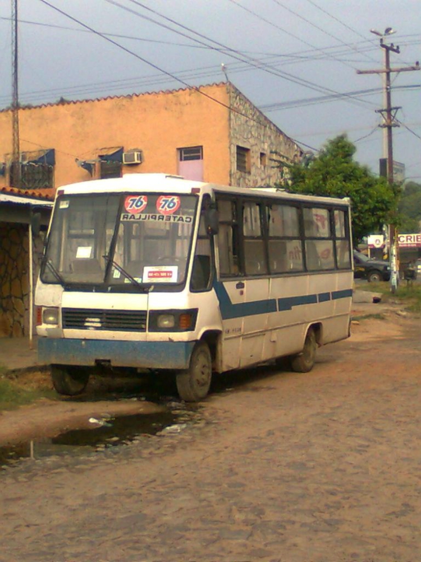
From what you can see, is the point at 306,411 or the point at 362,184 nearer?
the point at 306,411

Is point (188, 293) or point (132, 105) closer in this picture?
point (188, 293)

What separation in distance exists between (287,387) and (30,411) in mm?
3744

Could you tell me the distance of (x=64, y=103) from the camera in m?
32.4

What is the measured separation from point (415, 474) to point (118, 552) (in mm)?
2877

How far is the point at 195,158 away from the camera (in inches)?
1202

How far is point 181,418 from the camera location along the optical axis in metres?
9.38

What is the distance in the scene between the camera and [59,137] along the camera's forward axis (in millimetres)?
32438

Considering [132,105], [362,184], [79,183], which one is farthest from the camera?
[132,105]

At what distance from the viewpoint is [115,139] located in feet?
103

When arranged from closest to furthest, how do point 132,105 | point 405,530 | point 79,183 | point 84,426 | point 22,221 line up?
point 405,530 → point 84,426 → point 79,183 → point 22,221 → point 132,105

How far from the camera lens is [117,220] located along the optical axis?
405 inches

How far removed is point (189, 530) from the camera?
5441 mm

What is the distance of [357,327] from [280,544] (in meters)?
16.9

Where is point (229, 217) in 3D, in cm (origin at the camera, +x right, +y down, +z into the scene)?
(24, -82, 1105)

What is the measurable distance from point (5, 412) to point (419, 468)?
4.79m

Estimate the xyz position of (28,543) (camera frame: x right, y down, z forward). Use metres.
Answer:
(-1.12, 1.61, 5.22)

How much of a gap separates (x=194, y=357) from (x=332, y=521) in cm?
464

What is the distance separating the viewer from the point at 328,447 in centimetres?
789

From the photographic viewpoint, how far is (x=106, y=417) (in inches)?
370

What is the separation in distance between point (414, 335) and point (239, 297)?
10.3m

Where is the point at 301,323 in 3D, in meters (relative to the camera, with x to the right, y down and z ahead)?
(1.39, 0.64, 12.97)

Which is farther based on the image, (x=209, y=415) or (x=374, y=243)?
(x=374, y=243)
